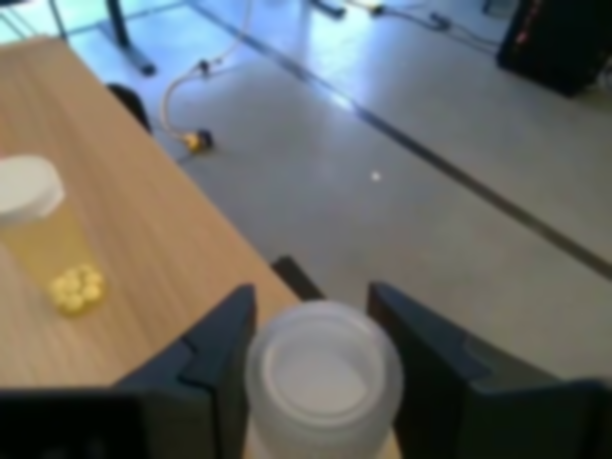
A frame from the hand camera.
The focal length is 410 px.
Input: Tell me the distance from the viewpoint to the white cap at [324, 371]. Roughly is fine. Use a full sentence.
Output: The distance between the camera and the white cap at [324, 371] comes out to 8 centimeters.
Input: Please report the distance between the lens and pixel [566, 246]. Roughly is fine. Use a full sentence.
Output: Measured from the camera, pixel [566, 246] is 157 centimeters away.
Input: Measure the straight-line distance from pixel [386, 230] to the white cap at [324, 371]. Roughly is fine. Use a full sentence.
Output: The real-world distance between pixel [386, 230] and the white cap at [324, 371] is approximately 151 centimeters.
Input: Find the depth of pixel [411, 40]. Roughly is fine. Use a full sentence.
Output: The camera is separated from pixel [411, 40] by 261 centimeters.
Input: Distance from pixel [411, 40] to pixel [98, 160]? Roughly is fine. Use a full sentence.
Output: Measured point to point, pixel [98, 160] and pixel [411, 40] are 275 centimeters apart.
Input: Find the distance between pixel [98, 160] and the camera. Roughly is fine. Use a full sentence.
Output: The scene depth at pixel [98, 160] is 22 centimeters.
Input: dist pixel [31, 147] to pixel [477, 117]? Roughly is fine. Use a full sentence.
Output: The direct distance between pixel [31, 147] and pixel [477, 117] works out to 217 centimeters.
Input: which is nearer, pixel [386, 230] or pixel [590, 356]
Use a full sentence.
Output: Between pixel [386, 230] and pixel [590, 356], the one closer to the camera is pixel [590, 356].
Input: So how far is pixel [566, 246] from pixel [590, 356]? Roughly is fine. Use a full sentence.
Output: The segment joining pixel [566, 246] and pixel [590, 356] has a length of 44 centimeters.
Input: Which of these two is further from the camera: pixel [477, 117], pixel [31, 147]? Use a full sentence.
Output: Of pixel [477, 117] and pixel [31, 147], the one sitting further away is pixel [477, 117].
